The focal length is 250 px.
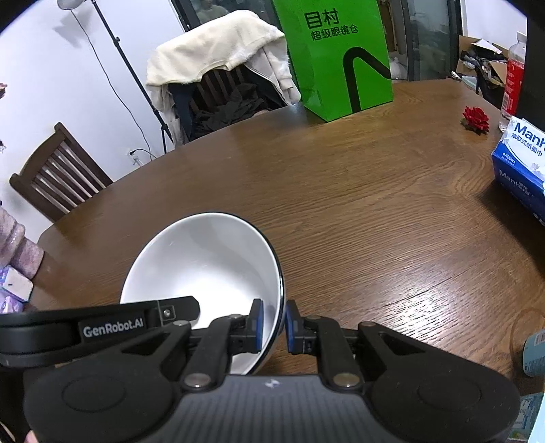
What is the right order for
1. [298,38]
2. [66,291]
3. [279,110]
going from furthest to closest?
1. [279,110]
2. [66,291]
3. [298,38]

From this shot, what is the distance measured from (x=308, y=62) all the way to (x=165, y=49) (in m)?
0.956

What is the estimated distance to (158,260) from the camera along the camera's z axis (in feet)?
0.551

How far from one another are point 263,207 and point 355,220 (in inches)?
5.12

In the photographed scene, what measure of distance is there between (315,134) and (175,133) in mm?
1037

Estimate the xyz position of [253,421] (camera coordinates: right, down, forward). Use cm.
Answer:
(-0.4, 3.7, 4.4)

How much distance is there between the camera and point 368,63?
37.4 centimetres

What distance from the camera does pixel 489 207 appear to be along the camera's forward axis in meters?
0.253

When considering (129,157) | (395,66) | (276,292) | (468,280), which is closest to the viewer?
(276,292)

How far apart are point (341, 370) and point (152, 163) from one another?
2.124 ft

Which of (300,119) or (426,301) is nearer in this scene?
(426,301)

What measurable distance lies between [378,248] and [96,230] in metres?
0.567

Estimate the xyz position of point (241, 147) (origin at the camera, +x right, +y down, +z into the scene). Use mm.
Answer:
(-64, -197, 476)

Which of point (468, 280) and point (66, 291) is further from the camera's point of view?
point (66, 291)

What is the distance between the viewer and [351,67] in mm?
373

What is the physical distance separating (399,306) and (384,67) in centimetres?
46.2

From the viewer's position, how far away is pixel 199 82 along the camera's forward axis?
1022 mm

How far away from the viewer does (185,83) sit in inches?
38.40

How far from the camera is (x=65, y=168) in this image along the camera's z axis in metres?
0.805

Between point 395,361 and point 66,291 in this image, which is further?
point 66,291

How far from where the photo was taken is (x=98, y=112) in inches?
43.22

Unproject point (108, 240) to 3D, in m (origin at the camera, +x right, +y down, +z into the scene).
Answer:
(-0.336, -0.011, 0.439)

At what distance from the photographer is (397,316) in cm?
22.7
